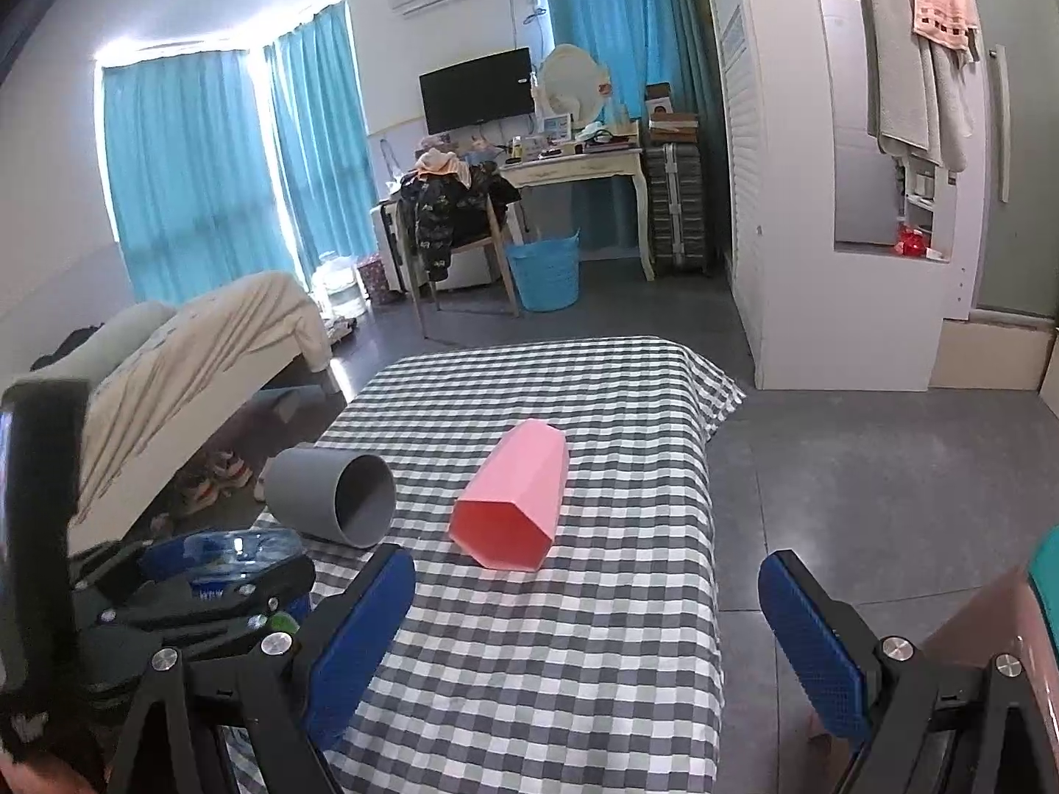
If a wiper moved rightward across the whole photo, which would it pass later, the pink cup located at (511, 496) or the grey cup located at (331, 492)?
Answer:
The pink cup
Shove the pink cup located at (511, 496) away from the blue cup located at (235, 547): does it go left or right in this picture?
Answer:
Right
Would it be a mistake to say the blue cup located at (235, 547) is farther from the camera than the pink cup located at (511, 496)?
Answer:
Yes
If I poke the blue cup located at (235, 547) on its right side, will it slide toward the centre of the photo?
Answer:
No
